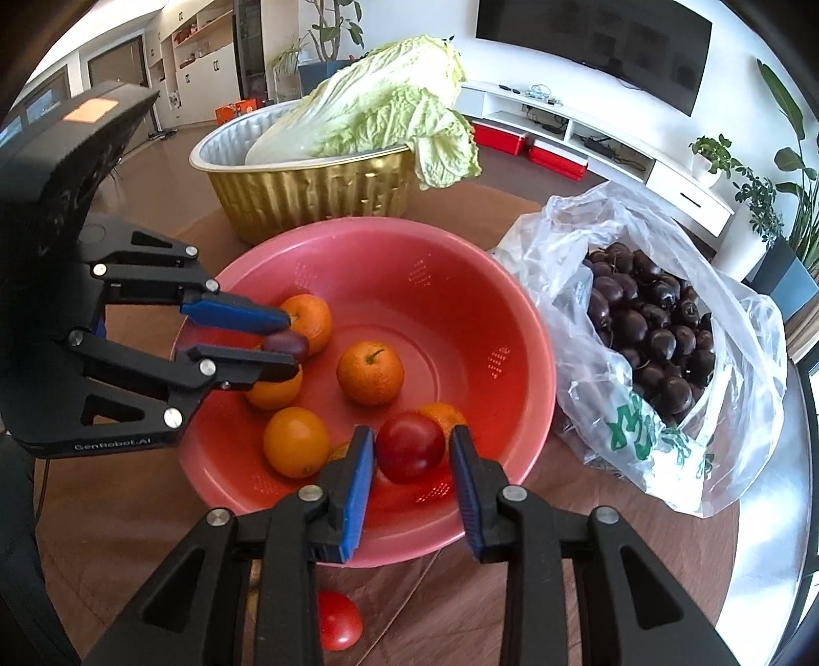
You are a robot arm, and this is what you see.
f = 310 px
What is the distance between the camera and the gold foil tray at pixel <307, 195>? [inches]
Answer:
In this image, the depth of the gold foil tray at pixel <307, 195> is roughly 8.0 inches.
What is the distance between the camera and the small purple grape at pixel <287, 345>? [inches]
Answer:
In this image, the depth of the small purple grape at pixel <287, 345> is roughly 6.0 inches.
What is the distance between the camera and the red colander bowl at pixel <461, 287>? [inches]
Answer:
In this image, the depth of the red colander bowl at pixel <461, 287> is roughly 7.3 inches.
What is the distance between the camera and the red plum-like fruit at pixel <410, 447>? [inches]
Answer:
In this image, the depth of the red plum-like fruit at pixel <410, 447> is roughly 4.9 inches.
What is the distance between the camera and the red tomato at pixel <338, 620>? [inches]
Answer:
In this image, the depth of the red tomato at pixel <338, 620> is roughly 3.8 inches.
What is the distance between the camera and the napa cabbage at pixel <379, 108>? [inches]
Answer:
In this image, the depth of the napa cabbage at pixel <379, 108> is roughly 6.2 inches.
